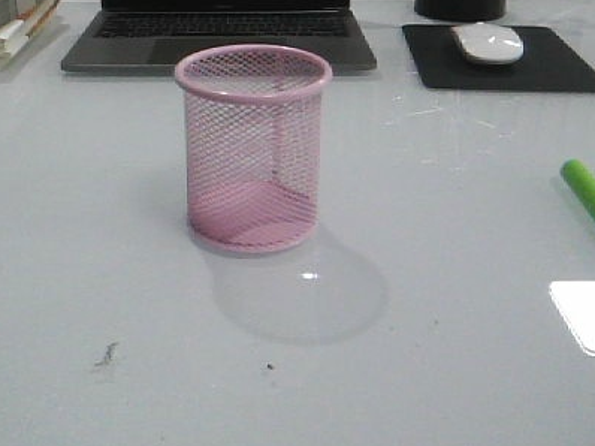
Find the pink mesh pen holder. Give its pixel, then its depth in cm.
(254, 112), 38.5 cm
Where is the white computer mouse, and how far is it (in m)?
(480, 44), 0.705 m
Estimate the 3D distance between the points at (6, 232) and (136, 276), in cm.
9.7
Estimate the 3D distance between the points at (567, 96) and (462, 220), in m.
0.258
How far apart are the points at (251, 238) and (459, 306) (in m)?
0.118
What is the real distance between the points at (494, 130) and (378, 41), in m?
0.249
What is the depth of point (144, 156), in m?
0.547
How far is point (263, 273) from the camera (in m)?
0.411
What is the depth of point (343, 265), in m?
0.415
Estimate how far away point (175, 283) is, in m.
0.401
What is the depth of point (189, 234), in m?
0.438
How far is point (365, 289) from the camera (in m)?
0.394
